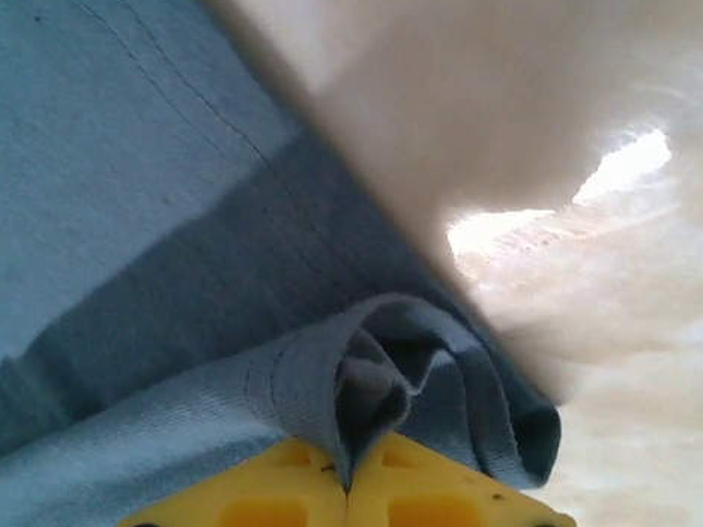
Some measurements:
Which of point column 179, row 355 and point column 215, row 170 is at the greater distance from the camera? Point column 179, row 355
Could you estimate how far point column 164, row 371 is from the camera? ~137 mm
the depth at point column 398, row 314? ~104 mm
What's the distance to point column 520, row 47 from the camera position? ~80 mm
Please report the distance between the lens and point column 50, row 376. ~151 mm
i need the depth for point column 470, row 110 ~89 mm
Measure the straight-line distance from point column 398, row 314 to point column 179, row 355. ~56 mm
